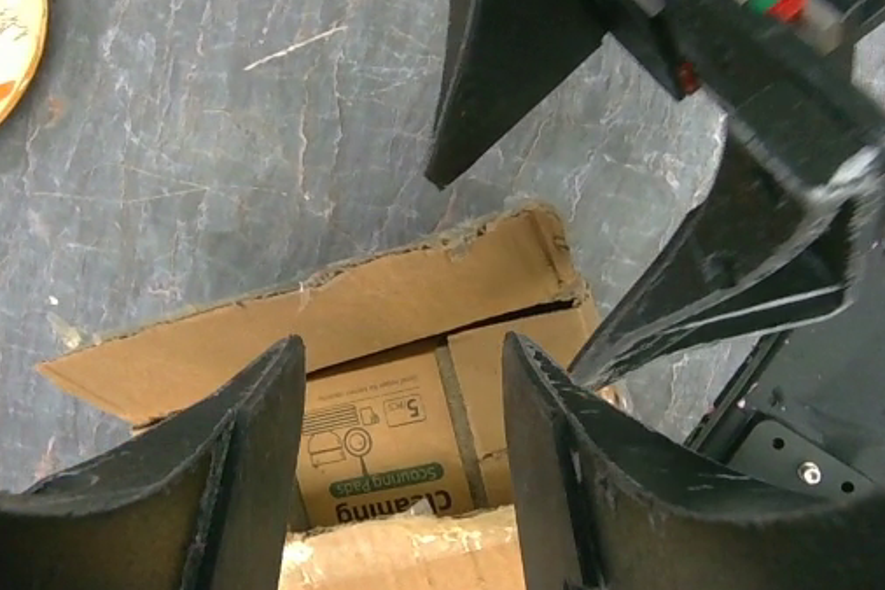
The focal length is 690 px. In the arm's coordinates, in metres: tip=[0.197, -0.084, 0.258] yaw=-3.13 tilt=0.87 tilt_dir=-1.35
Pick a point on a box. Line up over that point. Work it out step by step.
Box: at (404, 328)
Going straight down, the gripper lands at: (471, 302)
Error right in the image ≈ -0.027 m
Error up in the image ≈ -0.012 m
Image right, in the arm's axes = (cos(yaw), sin(yaw)) = (cos(-3.13), sin(-3.13)) = (-1.000, -0.012)
Image up, in the arm's axes = (-sin(yaw), cos(yaw)) = (0.012, -1.000)
Move = error right × image right + error up × image up = -0.027 × (-1.000, -0.012) + (-0.012) × (0.012, -1.000) = (0.027, 0.012) m
New position = tip + move = (0.197, -0.084) + (0.027, 0.012) = (0.224, -0.072) m
Length of the move = √(0.027² + 0.012²) = 0.030 m
Lined up to begin with (within 0.02 m)? 0.030 ≥ 0.02, so no
